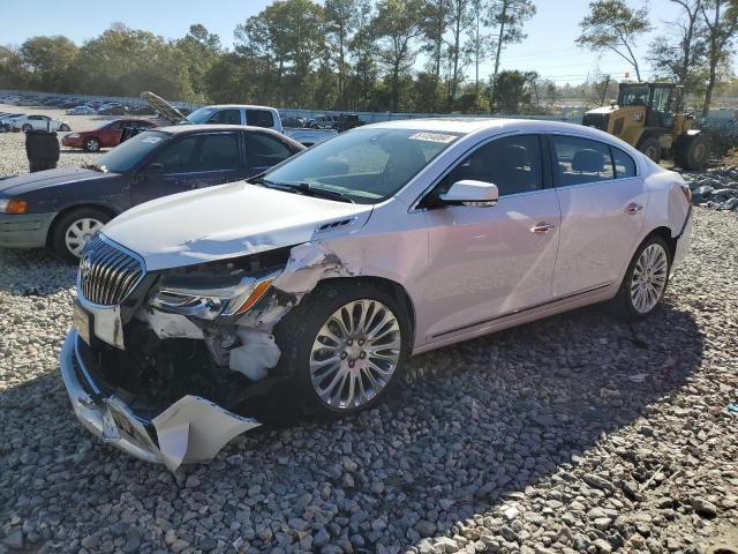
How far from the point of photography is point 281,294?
2998 millimetres

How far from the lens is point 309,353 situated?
3078 mm

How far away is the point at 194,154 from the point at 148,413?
5049 mm

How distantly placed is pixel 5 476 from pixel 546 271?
3486 mm

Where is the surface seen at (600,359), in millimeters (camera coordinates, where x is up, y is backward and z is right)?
(-630, -4512, 1768)

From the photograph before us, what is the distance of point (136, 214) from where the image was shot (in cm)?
368

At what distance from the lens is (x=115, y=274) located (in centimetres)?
309

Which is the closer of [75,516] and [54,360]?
[75,516]

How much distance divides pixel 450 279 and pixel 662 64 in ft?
140

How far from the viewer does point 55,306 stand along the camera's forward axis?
17.7 ft

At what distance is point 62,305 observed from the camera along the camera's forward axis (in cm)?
543

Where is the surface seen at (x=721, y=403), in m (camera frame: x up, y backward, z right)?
(-0.84, -3.91, 2.34)

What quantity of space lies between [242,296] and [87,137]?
82.9ft

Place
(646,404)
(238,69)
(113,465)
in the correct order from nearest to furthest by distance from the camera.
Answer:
1. (113,465)
2. (646,404)
3. (238,69)

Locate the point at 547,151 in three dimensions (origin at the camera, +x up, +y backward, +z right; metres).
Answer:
(0.92, -4.32, 1.31)

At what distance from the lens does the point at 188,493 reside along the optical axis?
109 inches

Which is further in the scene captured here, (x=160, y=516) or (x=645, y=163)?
(x=645, y=163)

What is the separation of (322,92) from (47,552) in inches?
2558

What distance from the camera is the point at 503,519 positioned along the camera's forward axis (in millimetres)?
2705

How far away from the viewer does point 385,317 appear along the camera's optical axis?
341 centimetres

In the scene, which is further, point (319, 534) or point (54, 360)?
point (54, 360)

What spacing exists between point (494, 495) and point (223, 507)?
129 cm

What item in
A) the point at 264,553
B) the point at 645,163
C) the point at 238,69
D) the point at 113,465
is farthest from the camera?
the point at 238,69
